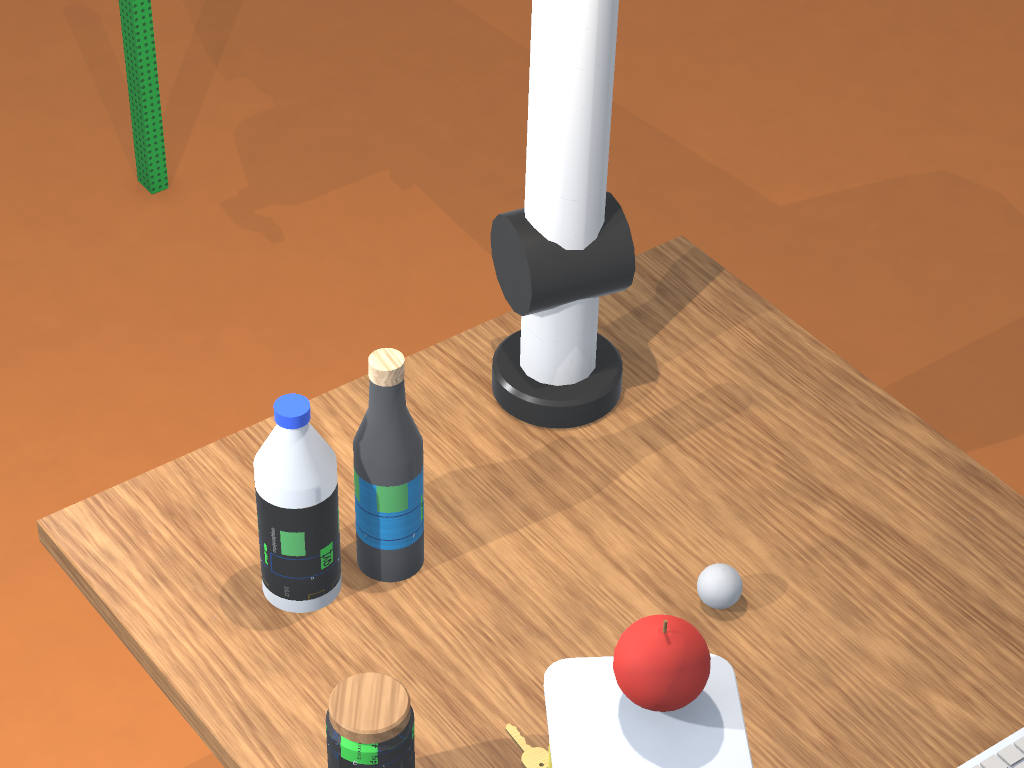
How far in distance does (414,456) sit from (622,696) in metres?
0.441

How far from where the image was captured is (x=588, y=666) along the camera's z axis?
1.560 m

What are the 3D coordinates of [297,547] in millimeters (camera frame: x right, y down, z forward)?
(-182, 139, 1922)

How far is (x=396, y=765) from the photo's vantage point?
1.744 m

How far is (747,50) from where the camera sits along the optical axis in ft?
12.785

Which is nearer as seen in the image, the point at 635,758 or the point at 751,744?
the point at 635,758

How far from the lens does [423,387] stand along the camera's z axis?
7.243 feet

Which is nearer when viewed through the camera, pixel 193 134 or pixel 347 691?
pixel 347 691

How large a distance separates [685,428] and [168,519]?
497 millimetres

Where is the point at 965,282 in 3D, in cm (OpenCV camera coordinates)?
(68.1, -15.3, 340.9)

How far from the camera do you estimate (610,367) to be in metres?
2.182

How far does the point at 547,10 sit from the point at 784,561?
1.756ft

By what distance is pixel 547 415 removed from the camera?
2.150m

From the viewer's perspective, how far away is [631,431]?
7.100ft

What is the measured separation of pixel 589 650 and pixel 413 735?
0.244m

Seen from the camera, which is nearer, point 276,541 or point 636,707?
point 636,707

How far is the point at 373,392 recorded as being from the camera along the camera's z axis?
1888mm
